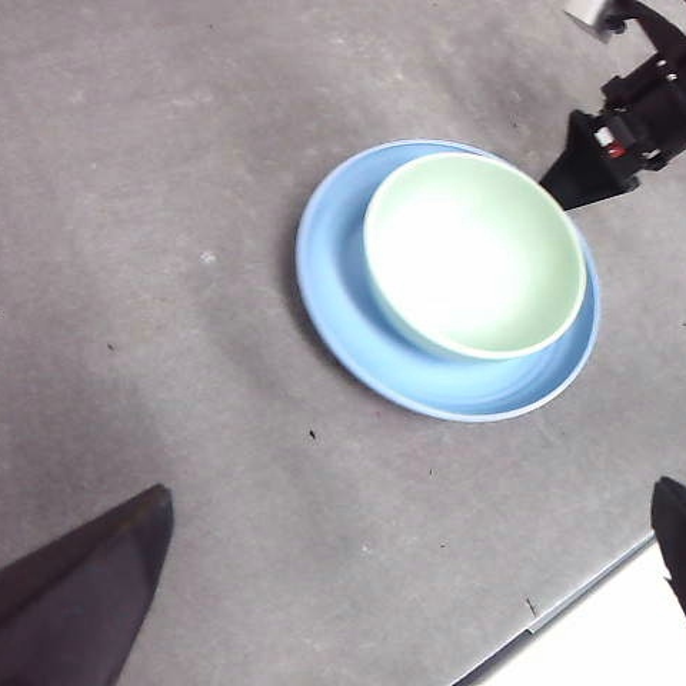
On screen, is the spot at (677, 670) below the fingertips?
yes

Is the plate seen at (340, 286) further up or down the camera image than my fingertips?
up

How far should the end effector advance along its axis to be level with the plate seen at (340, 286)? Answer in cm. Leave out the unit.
28.6

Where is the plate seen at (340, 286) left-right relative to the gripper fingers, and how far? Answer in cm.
4.8 to the left

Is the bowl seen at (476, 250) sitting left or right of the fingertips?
right

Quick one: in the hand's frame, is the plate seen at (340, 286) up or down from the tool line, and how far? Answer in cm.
3.7 down

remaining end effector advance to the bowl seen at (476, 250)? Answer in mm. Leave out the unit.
338

